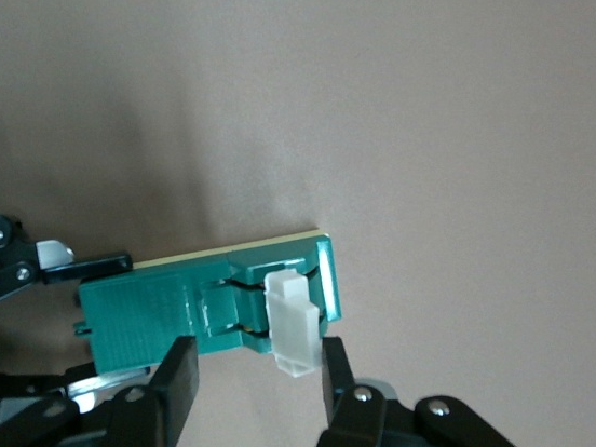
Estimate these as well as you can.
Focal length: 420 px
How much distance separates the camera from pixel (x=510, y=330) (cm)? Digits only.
26.7

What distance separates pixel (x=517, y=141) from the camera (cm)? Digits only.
25.4

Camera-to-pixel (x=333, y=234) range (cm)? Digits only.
23.5

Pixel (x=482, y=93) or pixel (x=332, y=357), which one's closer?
pixel (x=332, y=357)

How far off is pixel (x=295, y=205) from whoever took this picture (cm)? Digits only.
22.8

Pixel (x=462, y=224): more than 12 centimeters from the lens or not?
yep

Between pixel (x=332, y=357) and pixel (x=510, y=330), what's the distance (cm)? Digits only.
17.6

